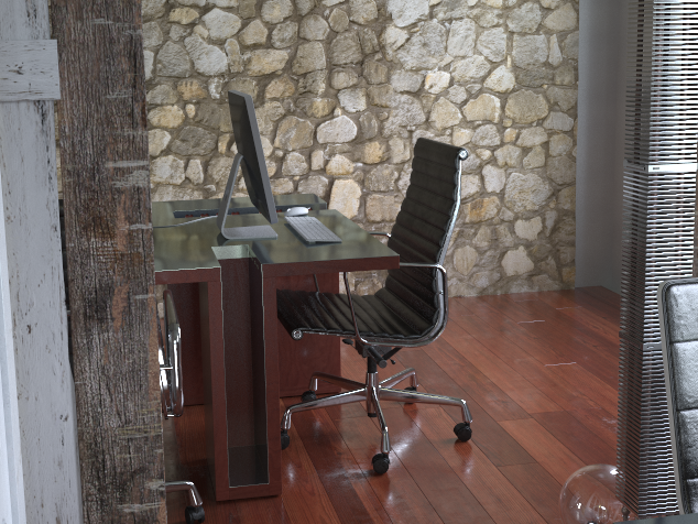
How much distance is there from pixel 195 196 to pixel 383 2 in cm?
137

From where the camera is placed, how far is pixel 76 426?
206 cm

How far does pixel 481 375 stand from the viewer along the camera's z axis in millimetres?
4106

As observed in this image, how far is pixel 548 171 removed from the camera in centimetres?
531

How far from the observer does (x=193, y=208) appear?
3.86m

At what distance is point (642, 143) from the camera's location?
2.18 m

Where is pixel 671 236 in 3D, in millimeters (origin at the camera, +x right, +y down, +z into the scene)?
(703, -59, 2192)

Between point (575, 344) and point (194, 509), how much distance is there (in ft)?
7.39

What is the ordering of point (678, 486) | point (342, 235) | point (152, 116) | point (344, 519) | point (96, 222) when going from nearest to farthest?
point (678, 486), point (96, 222), point (344, 519), point (342, 235), point (152, 116)

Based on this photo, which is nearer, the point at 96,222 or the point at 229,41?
the point at 96,222

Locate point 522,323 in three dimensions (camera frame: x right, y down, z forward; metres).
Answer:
(0.84, 0.29, 4.85)

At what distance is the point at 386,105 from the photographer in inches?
198

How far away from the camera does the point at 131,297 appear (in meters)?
2.02

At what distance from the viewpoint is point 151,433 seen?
2.10 metres

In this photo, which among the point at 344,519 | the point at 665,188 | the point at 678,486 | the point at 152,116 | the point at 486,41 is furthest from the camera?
the point at 486,41

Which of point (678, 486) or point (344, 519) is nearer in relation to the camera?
point (678, 486)

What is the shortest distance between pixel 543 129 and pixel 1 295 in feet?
13.3

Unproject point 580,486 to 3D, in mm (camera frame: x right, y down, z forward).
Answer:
(575, 556, 2524)

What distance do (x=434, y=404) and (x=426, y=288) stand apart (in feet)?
2.26

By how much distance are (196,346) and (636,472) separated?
6.25 feet

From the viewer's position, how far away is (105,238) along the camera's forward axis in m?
1.98

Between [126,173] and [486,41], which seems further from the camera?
[486,41]

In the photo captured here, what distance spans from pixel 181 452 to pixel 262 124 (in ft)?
6.69
